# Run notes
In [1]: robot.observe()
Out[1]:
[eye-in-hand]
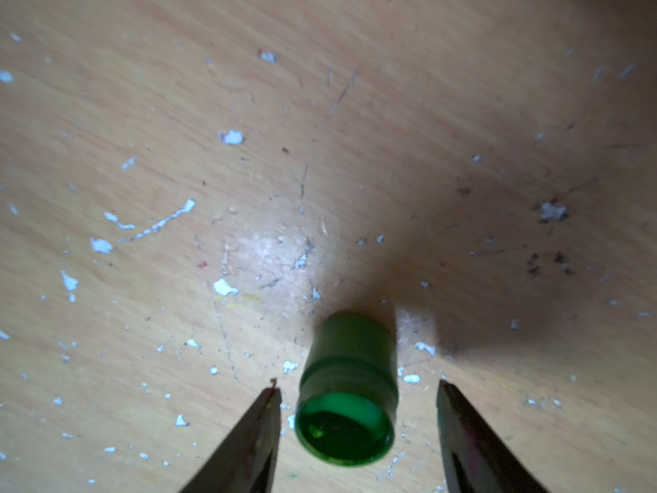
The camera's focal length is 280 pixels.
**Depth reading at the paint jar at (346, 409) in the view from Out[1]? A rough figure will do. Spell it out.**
seventy-nine millimetres

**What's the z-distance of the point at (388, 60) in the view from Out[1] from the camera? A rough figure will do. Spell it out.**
seventy-five millimetres

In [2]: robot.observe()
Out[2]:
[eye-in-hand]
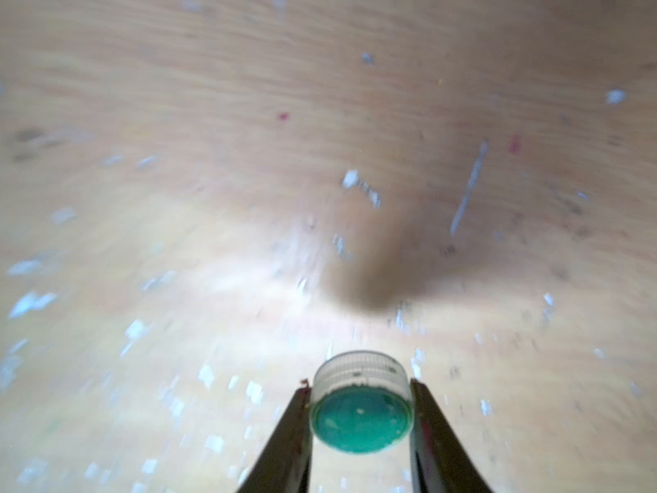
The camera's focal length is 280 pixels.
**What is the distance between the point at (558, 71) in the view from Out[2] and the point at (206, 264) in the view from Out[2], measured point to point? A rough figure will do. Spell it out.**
one hundred thirty-five millimetres

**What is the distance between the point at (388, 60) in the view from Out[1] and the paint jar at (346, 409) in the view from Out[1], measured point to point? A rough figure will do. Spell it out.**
ninety-two millimetres

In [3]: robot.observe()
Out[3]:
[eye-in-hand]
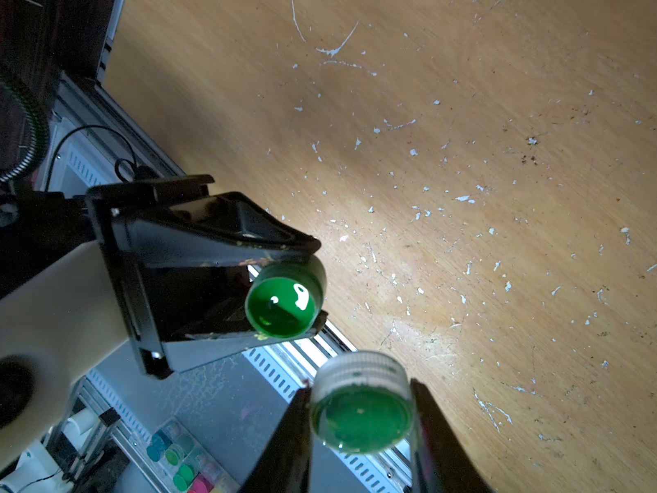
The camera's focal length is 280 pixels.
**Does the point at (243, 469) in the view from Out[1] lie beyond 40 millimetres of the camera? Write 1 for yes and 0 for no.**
1

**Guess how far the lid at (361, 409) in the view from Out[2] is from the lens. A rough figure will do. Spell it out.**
seventy-eight millimetres

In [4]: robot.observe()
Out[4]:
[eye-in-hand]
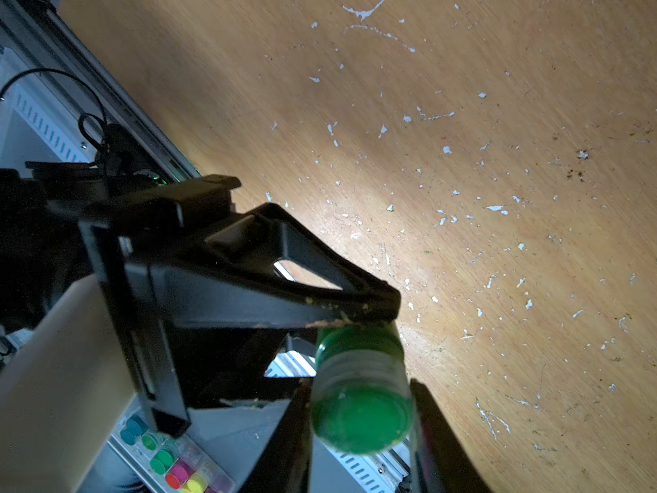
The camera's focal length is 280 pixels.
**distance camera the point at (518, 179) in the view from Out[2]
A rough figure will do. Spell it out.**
ninety millimetres

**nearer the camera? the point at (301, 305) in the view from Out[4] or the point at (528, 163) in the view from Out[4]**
the point at (301, 305) in the view from Out[4]

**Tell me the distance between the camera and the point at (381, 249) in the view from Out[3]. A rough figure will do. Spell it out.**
three hundred thirty-nine millimetres

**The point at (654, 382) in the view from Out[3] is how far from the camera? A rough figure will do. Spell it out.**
two hundred fifty millimetres

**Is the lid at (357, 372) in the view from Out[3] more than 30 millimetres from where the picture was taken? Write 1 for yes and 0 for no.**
1

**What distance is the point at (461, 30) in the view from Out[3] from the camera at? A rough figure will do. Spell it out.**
two hundred sixty-two millimetres

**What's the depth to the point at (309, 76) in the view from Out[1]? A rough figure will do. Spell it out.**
eighty millimetres

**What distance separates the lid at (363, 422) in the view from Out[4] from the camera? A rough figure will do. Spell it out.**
seventy-seven millimetres

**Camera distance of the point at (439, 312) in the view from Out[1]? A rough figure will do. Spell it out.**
ninety-seven millimetres

